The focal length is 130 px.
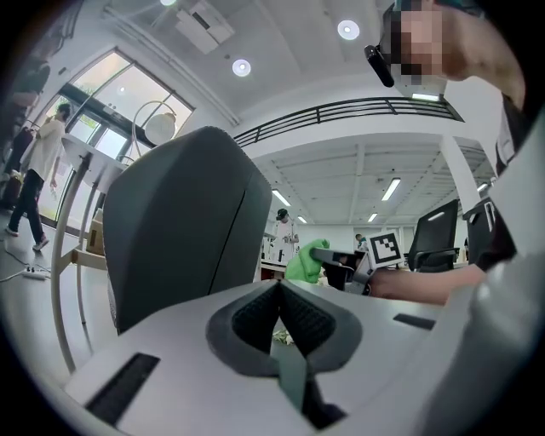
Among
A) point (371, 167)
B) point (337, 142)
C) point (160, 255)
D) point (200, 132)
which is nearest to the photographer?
point (160, 255)

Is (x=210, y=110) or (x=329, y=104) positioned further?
(x=210, y=110)

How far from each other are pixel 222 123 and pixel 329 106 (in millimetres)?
3572

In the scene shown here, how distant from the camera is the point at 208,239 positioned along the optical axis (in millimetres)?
232

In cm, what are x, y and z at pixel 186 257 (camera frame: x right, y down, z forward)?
(-15.6, 7.1, 19.5)

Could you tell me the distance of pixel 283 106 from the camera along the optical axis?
123.83 inches

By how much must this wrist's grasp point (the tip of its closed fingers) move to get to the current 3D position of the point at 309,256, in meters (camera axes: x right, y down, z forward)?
(0.076, 0.042, 0.190)

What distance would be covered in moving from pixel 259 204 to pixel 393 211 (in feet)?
21.852

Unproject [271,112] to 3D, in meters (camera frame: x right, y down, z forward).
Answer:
(-0.116, -3.182, 3.266)

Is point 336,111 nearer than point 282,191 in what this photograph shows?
Yes

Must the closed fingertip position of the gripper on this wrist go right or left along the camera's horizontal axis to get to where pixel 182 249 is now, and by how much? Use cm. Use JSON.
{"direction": "left", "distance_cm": 16.5}

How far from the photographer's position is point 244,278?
35.9 centimetres

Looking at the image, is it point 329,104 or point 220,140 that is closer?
point 220,140

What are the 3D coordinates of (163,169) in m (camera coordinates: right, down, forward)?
(-0.167, -0.073, 0.151)

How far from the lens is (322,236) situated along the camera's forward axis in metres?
5.709

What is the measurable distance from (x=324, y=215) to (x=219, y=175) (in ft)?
20.308

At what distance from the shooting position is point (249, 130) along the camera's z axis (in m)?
3.179

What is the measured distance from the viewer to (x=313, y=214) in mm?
5909

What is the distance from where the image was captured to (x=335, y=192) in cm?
389.2

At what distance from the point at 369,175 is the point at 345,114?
1.631 m

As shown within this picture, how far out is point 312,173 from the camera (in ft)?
10.381

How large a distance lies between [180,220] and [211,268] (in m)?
0.125

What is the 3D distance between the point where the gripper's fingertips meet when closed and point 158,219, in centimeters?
18.7

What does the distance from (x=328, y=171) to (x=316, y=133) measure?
1247mm

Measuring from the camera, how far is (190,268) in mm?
203

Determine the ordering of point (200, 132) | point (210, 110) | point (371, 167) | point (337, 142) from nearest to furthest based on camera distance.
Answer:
point (200, 132) → point (337, 142) → point (371, 167) → point (210, 110)

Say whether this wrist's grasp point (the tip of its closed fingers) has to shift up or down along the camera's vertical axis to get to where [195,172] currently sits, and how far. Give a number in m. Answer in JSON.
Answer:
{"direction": "up", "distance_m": 0.129}
